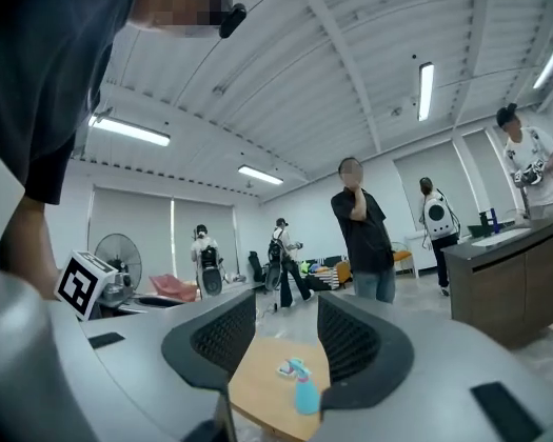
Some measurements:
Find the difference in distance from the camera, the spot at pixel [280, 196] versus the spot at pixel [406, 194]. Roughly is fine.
2.0m
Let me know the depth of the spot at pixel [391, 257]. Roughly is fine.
0.9m
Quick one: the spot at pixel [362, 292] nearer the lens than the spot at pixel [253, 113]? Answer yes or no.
yes
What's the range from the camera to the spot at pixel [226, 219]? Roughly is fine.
4.2m
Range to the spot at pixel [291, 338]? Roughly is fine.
1.5m
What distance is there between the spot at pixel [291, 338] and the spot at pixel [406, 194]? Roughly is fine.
3.3m
